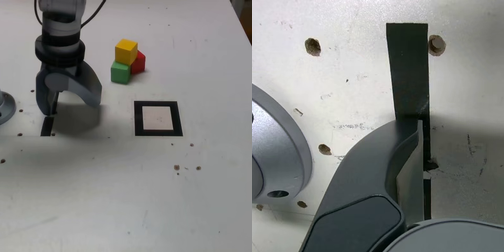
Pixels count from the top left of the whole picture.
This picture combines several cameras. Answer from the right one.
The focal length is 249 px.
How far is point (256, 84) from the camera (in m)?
0.14
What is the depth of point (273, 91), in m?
0.14
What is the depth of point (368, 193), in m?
0.08
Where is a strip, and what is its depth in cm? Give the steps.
Position in the image: (406, 70)
Endpoints: (393, 97), (428, 96)
Size in the image = √((428 - 393)² + (97 - 96)²) = 35 px
Actual size ≈ 1.8 cm
Depth = focal length · actual size / size in the image = 249 · 1.8 / 35 = 12.8 cm
